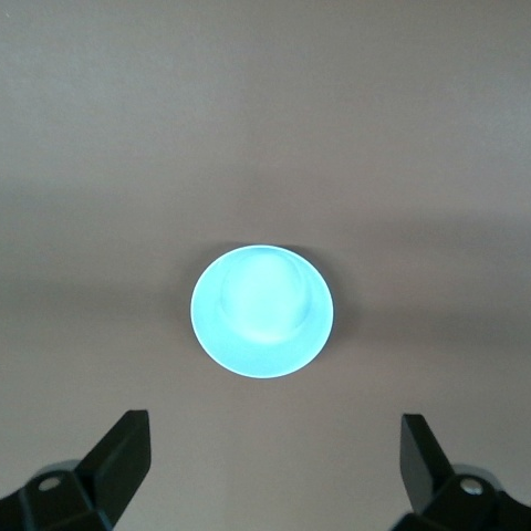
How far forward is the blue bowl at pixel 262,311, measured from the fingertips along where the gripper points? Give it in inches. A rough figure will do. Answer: Roughly 9in
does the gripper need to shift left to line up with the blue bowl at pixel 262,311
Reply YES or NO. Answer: YES
